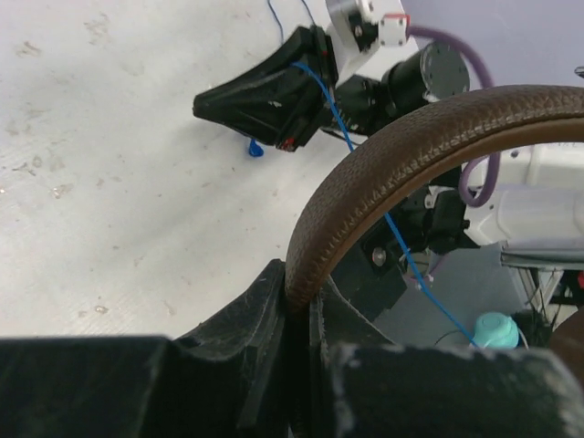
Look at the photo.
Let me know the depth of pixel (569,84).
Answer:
63.6 centimetres
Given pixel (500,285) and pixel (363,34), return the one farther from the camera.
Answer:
pixel (500,285)
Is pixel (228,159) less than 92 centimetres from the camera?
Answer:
yes
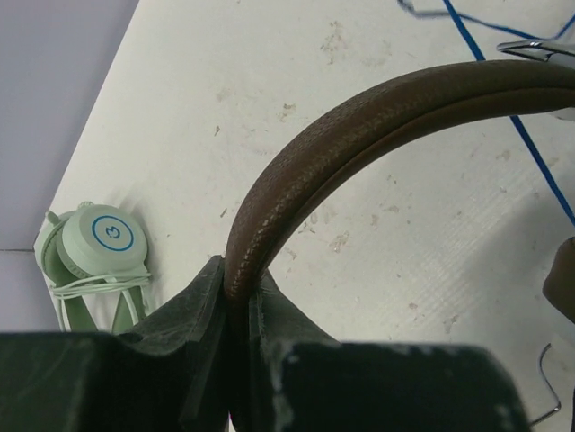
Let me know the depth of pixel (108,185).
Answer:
55.8 centimetres
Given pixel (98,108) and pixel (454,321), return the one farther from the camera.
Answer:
pixel (98,108)
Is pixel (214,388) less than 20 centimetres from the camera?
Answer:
yes
